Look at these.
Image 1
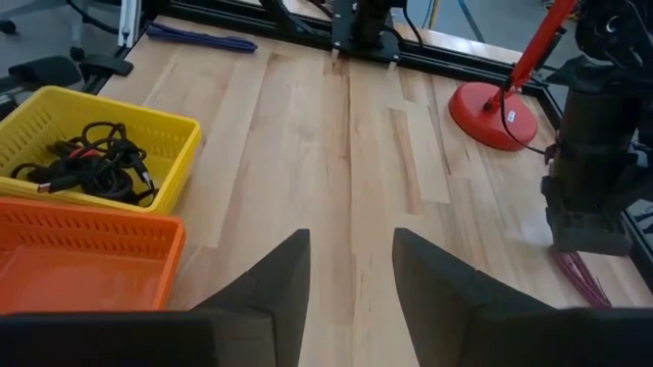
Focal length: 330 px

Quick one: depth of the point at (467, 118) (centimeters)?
53.1 cm

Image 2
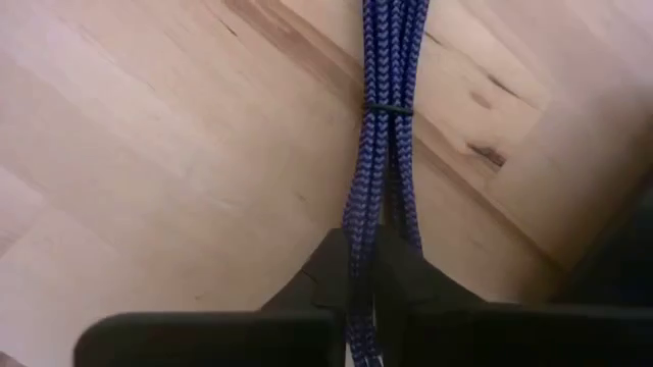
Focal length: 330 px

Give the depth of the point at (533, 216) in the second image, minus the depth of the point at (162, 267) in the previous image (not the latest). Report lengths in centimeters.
-17.8 cm

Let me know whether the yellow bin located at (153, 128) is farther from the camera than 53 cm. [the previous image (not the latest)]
no

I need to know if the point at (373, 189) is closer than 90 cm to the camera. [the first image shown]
yes

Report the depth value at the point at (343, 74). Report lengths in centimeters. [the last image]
10.5 cm

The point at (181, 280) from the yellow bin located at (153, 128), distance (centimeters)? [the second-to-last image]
15.5 cm

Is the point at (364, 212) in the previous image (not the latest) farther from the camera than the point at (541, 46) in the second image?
yes

